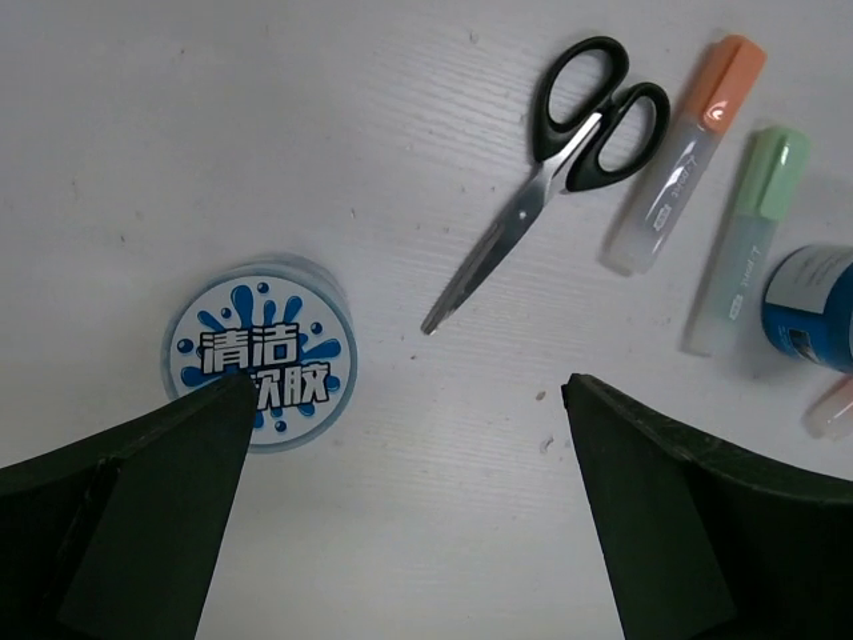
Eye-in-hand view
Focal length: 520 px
Input: length the highlighter at (721, 87) please
(in cm) A rough figure will do. Tell me briefly.
Output: The physical length of the highlighter at (721, 87) comes to roughly 12 cm.
